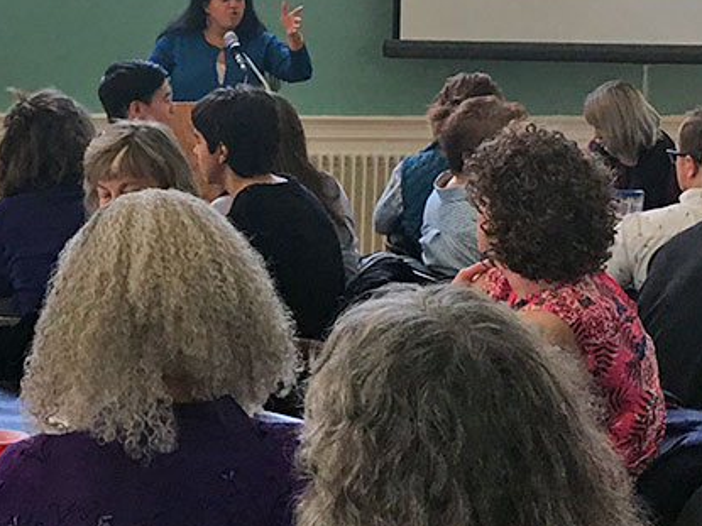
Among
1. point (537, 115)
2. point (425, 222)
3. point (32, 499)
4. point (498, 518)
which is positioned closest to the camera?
point (498, 518)

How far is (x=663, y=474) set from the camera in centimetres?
285

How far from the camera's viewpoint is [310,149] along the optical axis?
833 cm

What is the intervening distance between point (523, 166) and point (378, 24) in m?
5.53

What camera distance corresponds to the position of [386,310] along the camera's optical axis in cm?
155

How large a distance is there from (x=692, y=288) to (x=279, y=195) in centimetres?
115

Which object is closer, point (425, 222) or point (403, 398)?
point (403, 398)

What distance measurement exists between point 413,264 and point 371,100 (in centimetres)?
365

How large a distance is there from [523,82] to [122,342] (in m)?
6.50

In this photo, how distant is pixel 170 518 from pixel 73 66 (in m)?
6.32

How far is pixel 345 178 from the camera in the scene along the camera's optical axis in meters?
8.39

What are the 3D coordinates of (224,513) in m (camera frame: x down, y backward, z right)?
(0.28, -2.04, -0.14)

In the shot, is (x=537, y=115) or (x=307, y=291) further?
(x=537, y=115)

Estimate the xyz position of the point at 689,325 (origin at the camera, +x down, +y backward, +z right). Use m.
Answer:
(0.12, -3.51, 0.62)

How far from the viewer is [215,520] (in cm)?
203

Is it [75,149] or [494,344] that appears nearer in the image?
[494,344]

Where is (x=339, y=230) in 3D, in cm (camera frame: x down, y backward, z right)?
(-8, -477, -3)

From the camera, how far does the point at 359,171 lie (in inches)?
331

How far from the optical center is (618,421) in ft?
9.74

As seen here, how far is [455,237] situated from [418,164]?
2.26ft

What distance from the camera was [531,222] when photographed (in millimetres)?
2953

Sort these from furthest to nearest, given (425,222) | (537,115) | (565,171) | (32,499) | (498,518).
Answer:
(537,115)
(425,222)
(565,171)
(32,499)
(498,518)

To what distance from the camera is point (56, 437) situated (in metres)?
2.06
